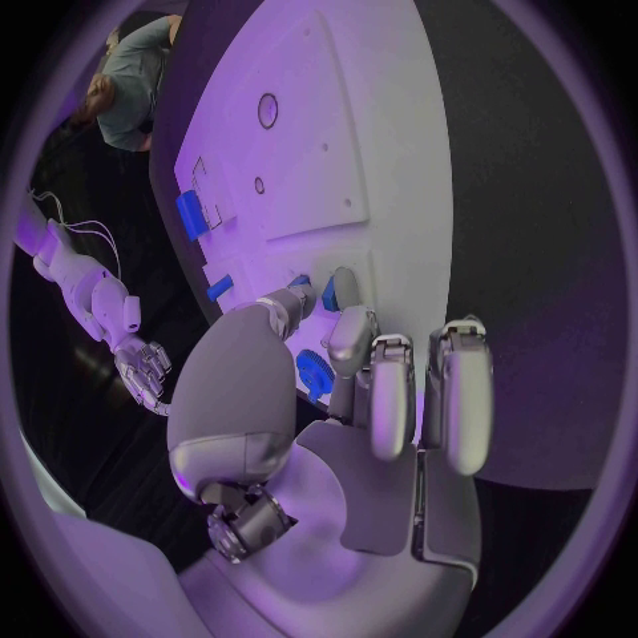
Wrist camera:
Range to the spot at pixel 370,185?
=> Somewhere near 0.095 m.
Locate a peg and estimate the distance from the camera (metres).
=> 331,298, 0.127 m
